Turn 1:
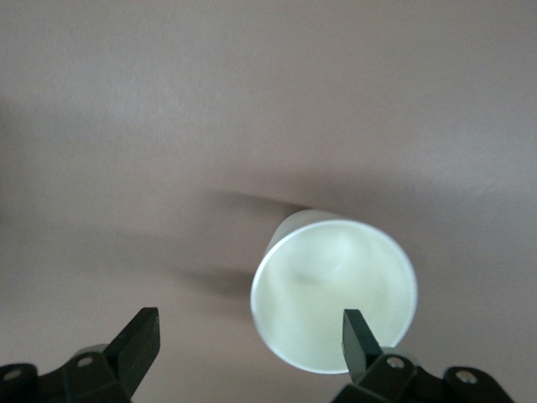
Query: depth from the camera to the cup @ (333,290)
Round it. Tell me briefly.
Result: About 9 inches.
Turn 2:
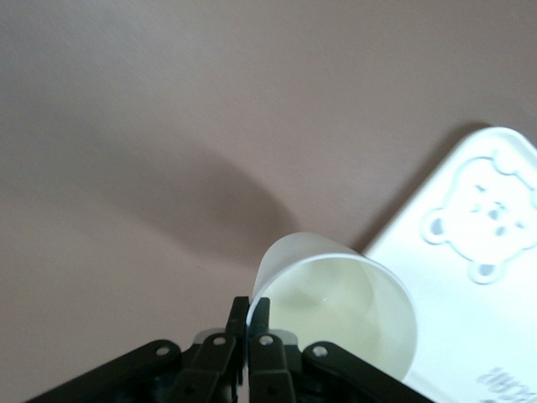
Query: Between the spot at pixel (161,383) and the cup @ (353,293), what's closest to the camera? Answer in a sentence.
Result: It looks like the spot at pixel (161,383) is nearer.
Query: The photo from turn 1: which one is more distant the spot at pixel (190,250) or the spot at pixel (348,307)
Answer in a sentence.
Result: The spot at pixel (190,250) is more distant.
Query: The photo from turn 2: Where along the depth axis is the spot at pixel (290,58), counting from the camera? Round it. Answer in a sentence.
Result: It's roughly 9 inches from the lens.
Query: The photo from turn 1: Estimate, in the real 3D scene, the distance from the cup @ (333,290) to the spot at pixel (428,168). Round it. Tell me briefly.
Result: Just about 4 inches.
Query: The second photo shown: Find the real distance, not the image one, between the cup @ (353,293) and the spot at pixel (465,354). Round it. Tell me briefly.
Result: About 7 inches.
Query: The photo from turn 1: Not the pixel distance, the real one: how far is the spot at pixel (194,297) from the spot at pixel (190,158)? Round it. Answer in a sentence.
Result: My estimate is 4 inches.
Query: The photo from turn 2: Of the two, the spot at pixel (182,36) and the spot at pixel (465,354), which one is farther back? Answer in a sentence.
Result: The farther one is the spot at pixel (465,354).
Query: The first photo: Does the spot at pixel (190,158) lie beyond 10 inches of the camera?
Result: Nope
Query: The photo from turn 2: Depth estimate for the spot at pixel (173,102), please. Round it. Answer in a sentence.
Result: I'd say 9 inches.
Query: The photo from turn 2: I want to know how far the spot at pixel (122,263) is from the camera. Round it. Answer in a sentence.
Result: I'd estimate 10 inches.
